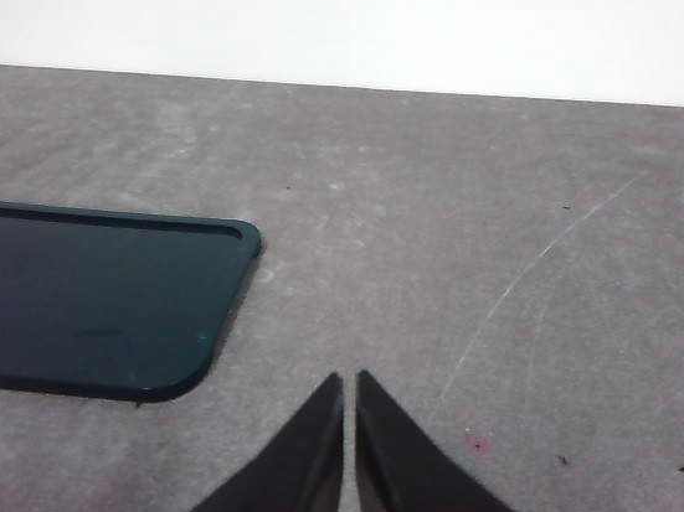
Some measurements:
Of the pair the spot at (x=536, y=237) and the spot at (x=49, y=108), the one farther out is the spot at (x=49, y=108).
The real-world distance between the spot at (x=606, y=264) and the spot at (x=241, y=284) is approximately 24.5cm.
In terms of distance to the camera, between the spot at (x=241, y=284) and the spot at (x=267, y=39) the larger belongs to the spot at (x=267, y=39).
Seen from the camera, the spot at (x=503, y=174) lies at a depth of 49.9cm.
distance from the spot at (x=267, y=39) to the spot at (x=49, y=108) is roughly 25.4cm
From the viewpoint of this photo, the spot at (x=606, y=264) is 38.1cm away.
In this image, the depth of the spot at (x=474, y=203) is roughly 45.0cm.
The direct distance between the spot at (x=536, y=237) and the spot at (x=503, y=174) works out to 10.7cm.
